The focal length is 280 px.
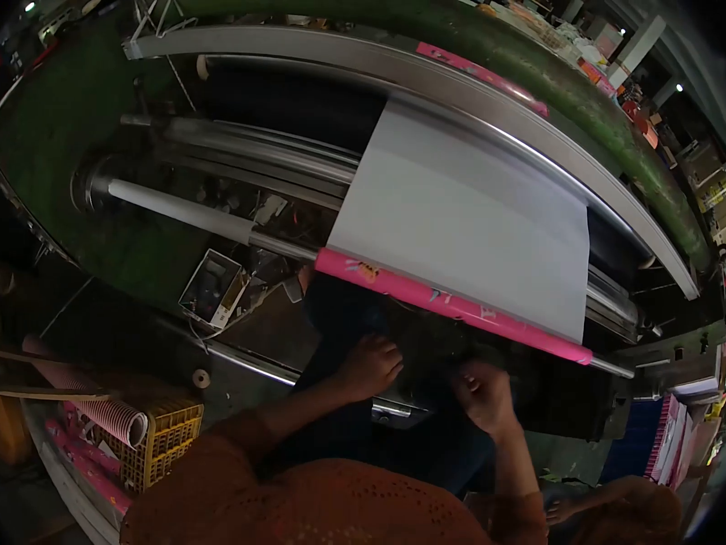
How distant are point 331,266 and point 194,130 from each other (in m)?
0.364

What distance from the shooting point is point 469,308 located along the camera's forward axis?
32.5cm

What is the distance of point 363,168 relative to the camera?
1.241 feet

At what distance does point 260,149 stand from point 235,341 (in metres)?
0.794

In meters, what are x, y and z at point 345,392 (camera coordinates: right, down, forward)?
(-0.023, 0.172, 0.372)

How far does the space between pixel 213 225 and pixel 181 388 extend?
878mm

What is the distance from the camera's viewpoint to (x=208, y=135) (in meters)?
0.378

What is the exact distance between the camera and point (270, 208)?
1014 millimetres

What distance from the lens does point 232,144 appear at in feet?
1.242

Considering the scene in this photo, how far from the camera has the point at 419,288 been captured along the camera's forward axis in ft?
1.075

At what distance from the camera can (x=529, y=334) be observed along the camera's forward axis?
34.6cm

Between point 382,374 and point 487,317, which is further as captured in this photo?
point 382,374

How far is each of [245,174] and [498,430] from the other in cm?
50.8

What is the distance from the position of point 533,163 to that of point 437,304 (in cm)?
34.7

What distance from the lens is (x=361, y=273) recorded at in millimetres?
316

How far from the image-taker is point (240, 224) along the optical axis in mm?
313

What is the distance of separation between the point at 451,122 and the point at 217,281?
0.775 metres

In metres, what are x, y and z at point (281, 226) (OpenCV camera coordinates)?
(-0.294, -0.168, 0.972)

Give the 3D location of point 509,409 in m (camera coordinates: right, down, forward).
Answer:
(0.203, 0.185, 0.310)
